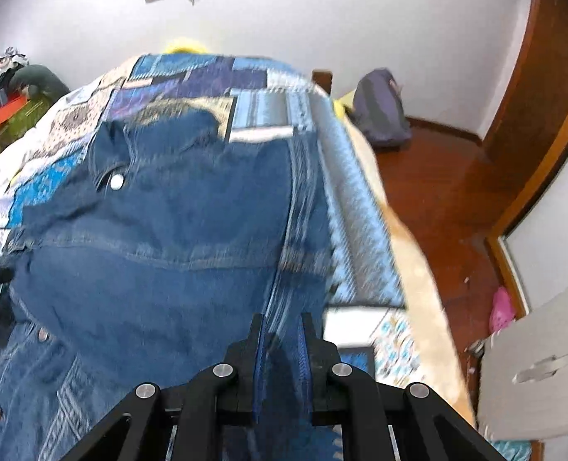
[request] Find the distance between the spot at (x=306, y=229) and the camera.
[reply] 16.6 centimetres
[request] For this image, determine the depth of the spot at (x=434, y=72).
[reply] 122.0 centimetres
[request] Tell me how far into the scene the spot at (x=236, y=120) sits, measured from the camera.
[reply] 37.0 centimetres
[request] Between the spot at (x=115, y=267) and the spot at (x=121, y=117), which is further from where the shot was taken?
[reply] The spot at (x=121, y=117)
